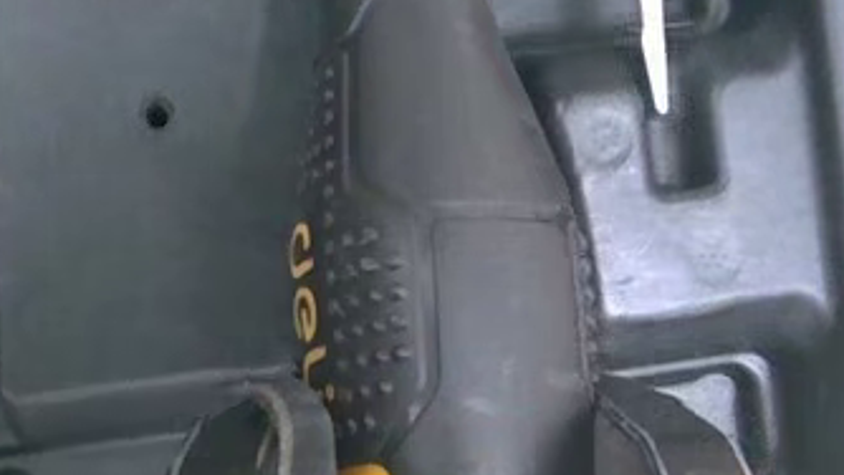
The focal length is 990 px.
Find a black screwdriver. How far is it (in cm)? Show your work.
Pixel: (435, 193)
Endpoints: (305, 210), (564, 181)
Size in the image = sqrt((564 - 305)^2 + (210 - 181)^2) = 261 px
Actual size ≈ 2.4 cm
Depth = focal length * actual size / size in the image = 990 * 2.4 / 261 = 9.1 cm
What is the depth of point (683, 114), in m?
0.118
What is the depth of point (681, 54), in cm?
12.0
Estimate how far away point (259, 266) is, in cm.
11.5
